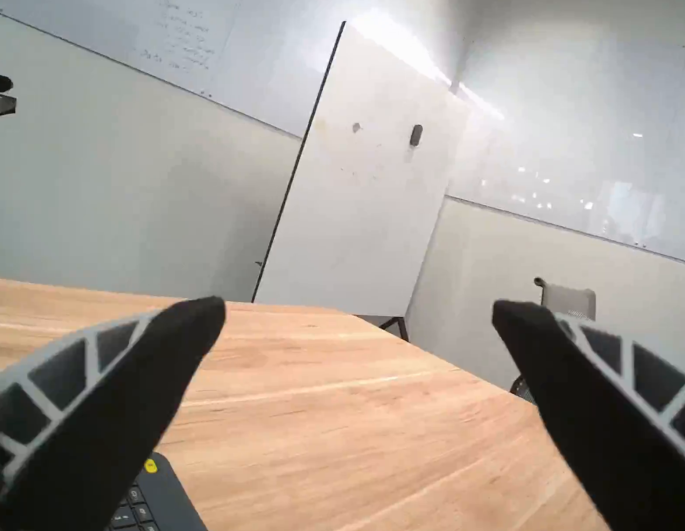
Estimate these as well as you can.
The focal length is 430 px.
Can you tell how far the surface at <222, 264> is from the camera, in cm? It's roughly 222.5 cm from the lens.
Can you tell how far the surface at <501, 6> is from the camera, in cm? It's roughly 285.7 cm from the lens.
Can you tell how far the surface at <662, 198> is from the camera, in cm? It's roughly 209.0 cm from the lens.
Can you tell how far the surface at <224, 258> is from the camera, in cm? It's roughly 222.6 cm from the lens.
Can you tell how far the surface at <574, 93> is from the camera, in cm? It's roughly 245.7 cm from the lens.
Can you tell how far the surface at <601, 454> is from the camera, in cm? It's roughly 7.3 cm from the lens.
